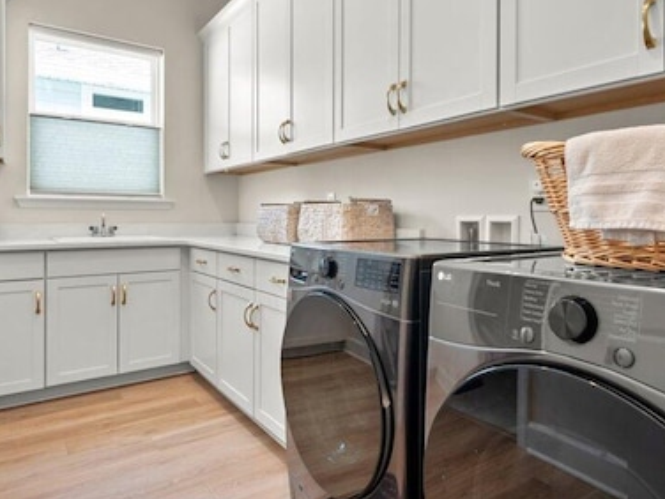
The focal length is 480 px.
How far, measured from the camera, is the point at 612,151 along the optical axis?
871 millimetres

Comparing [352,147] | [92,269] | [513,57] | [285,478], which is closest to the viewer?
[513,57]

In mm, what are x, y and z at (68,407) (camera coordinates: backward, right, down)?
(-2640, -1401, 829)

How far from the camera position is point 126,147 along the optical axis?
11.3 feet

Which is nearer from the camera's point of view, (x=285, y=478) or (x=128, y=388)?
(x=285, y=478)

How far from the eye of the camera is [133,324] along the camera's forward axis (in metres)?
2.91

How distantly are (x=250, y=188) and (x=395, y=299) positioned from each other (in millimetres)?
2738

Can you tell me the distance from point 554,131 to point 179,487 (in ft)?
6.20

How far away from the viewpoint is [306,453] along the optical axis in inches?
62.2

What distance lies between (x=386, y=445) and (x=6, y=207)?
2.94 meters

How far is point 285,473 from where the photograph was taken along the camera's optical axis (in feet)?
6.56

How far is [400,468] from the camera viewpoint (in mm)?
1152

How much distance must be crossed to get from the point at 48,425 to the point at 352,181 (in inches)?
76.1

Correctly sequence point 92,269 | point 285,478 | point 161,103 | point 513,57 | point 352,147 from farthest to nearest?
point 161,103 → point 92,269 → point 352,147 → point 285,478 → point 513,57

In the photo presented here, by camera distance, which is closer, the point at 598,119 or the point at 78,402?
the point at 598,119

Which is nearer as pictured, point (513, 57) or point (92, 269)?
point (513, 57)

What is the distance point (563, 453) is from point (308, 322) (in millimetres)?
871

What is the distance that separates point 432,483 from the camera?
3.37ft

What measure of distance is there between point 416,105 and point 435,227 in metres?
0.57

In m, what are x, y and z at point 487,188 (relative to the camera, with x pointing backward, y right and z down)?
(-1.87, 0.60, -0.24)

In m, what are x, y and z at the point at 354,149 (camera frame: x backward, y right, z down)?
(-2.39, 0.11, -0.51)

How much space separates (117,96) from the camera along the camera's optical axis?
3410 mm

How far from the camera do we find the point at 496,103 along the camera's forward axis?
4.82ft
